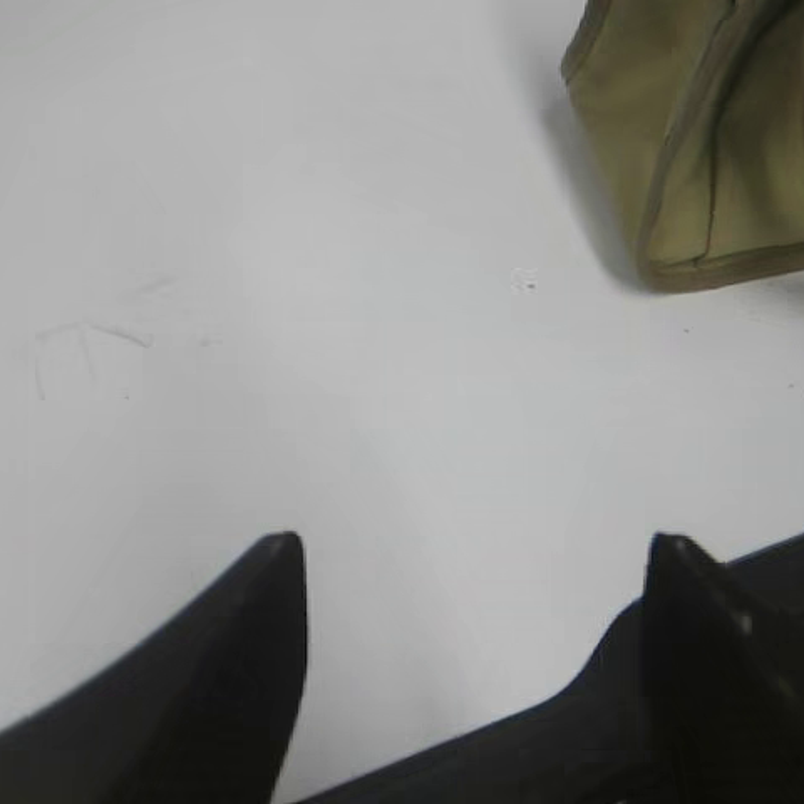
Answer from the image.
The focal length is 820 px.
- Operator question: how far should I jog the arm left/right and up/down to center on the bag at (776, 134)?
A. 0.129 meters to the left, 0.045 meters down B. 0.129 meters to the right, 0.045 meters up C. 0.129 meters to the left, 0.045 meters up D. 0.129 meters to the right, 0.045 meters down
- B. 0.129 meters to the right, 0.045 meters up
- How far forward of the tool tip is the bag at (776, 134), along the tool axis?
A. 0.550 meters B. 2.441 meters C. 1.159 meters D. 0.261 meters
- D. 0.261 meters
